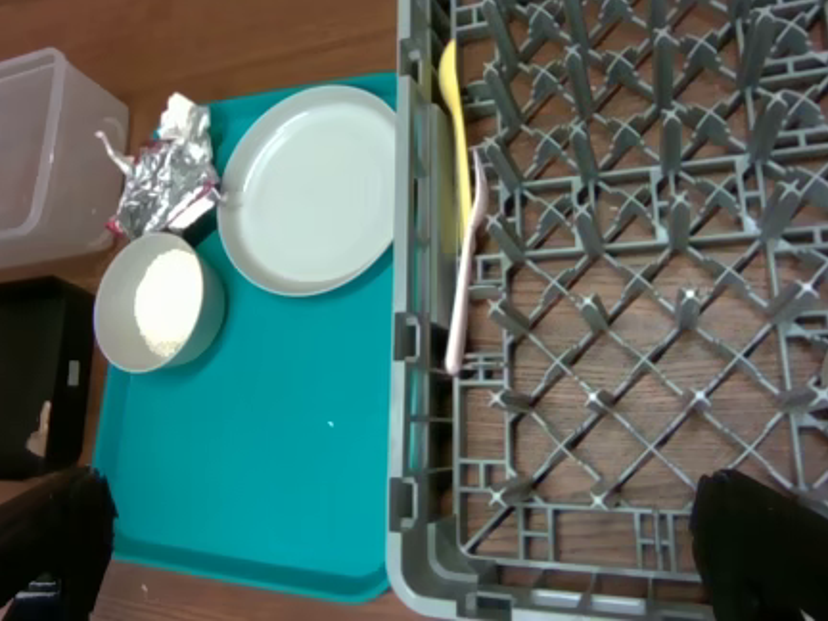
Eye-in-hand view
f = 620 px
Advance the TCP 20 centimetres along its approach direction: would it remain short of the teal tray @ 242,441?
A) Yes B) No
A
Is the target, the teal tray @ 242,441, left or right of where the fingers are?
A) right B) left
B
